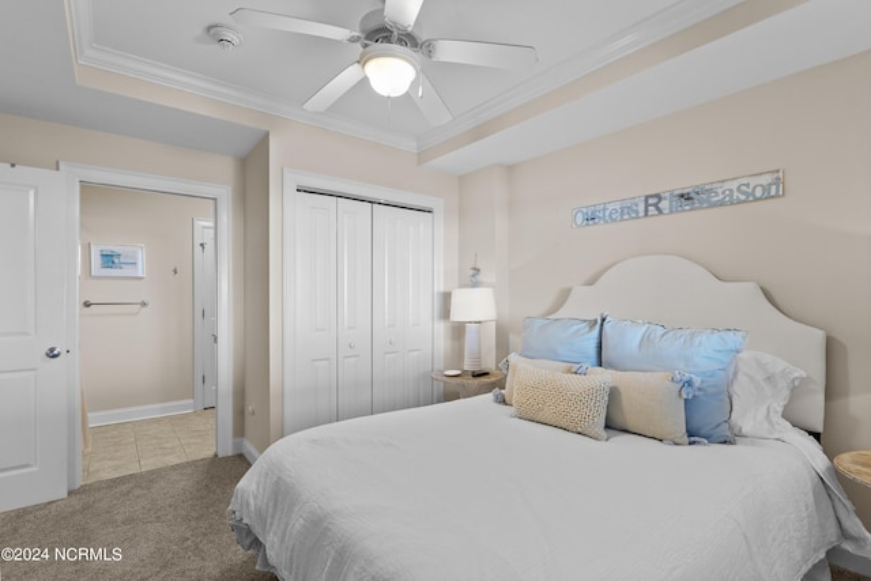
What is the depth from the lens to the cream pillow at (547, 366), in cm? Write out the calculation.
Opposite edges: (506, 373), (572, 373)
Real size across the line of sight ≈ 36.2 cm
Apparent size = 572 − 506 = 66 px
Focal length ≈ 440 px
Depth = focal length × real size / apparent size = 440 × 36.2 / 66 = 241.3 cm
